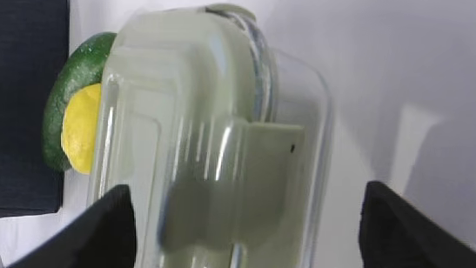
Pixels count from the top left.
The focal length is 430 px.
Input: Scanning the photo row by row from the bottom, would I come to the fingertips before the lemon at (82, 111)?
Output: yes
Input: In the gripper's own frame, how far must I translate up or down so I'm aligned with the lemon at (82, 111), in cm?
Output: down by 3.1 centimetres
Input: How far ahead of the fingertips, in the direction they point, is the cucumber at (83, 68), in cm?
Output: around 18.3 centimetres
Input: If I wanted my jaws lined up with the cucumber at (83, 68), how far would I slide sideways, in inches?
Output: left by 4.2 inches
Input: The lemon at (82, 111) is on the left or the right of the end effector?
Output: left
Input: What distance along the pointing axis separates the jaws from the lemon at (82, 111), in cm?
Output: around 14.8 centimetres
